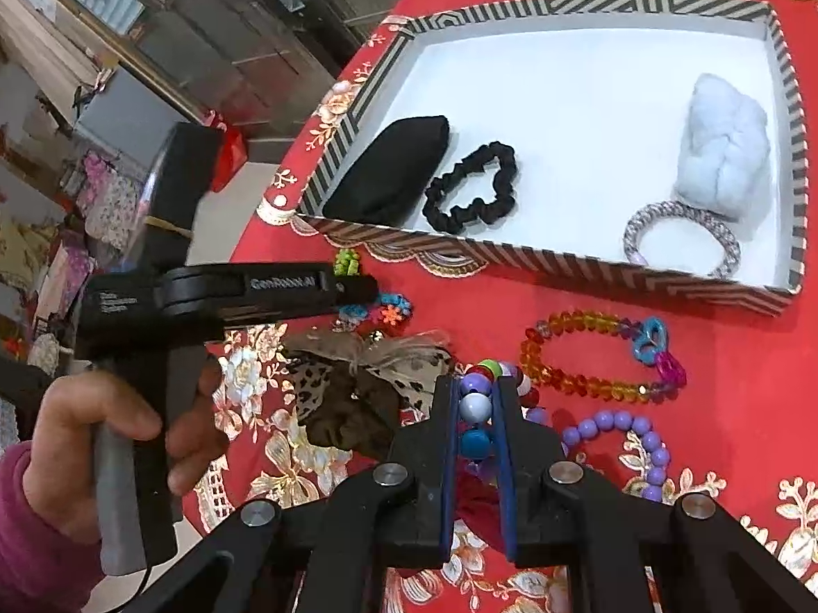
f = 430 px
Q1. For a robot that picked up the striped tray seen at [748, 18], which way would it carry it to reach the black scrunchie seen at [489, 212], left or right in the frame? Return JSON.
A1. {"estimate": "left"}

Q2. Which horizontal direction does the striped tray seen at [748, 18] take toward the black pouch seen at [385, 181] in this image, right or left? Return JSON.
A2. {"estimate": "left"}

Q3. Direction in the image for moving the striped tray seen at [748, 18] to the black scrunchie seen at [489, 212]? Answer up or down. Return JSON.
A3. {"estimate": "down"}

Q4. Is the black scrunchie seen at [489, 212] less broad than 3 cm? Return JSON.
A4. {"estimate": false}

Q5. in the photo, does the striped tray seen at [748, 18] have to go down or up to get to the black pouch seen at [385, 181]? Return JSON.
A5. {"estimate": "down"}

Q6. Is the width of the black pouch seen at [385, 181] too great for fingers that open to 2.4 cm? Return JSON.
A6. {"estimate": true}

